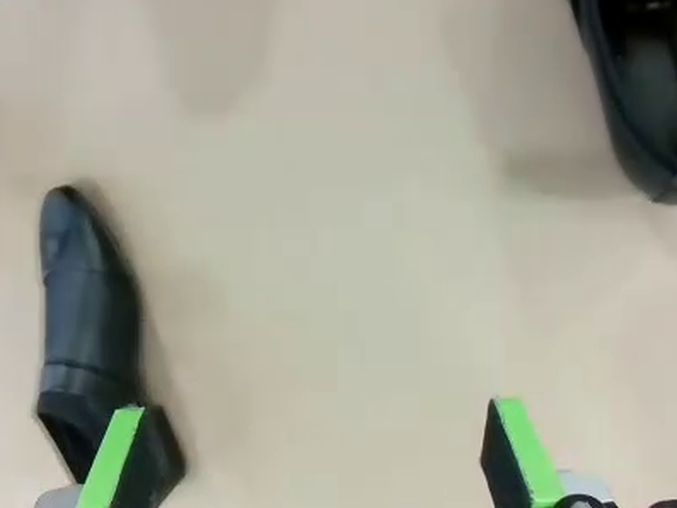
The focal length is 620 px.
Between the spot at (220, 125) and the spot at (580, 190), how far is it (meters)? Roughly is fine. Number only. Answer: 0.24
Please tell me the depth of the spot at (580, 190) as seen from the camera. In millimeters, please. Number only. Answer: 347
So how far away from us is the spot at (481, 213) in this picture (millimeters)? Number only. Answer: 371
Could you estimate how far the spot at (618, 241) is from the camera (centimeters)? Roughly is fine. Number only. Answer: 35
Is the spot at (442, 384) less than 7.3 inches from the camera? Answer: No
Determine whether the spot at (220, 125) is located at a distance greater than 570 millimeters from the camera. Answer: No
